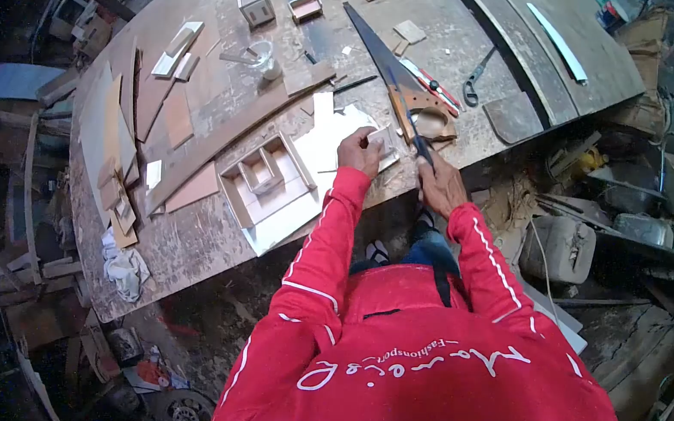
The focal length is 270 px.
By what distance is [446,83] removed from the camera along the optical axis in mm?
525

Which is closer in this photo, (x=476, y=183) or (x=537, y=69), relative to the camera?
(x=537, y=69)

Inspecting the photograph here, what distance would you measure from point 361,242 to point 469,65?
1004mm

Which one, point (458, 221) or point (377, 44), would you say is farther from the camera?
point (377, 44)

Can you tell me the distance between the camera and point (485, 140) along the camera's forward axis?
518 millimetres

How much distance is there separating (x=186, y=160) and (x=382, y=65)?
1.763 ft

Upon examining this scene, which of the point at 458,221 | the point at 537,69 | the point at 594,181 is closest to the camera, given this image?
the point at 458,221

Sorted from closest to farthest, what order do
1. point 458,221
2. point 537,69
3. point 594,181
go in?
point 458,221
point 537,69
point 594,181

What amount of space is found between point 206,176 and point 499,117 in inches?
28.08

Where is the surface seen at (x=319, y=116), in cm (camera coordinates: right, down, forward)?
(-4.0, -19.8, 53.6)

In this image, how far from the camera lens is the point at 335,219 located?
1.303 ft

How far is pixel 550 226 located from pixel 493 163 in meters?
0.458

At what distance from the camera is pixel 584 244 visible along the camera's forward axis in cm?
80.7

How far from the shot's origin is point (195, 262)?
1.981 ft

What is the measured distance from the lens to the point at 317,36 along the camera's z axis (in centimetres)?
56.8

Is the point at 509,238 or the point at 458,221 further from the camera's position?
the point at 509,238

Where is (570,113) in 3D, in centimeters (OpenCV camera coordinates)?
(60.1, -26.3, 45.3)

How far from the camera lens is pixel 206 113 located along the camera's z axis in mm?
604

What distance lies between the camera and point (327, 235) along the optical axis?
389 mm

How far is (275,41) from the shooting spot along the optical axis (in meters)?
0.583

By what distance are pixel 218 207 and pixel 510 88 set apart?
2.577ft

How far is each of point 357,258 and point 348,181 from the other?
0.921m

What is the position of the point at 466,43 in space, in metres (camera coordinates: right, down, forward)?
(0.322, -0.443, 0.526)
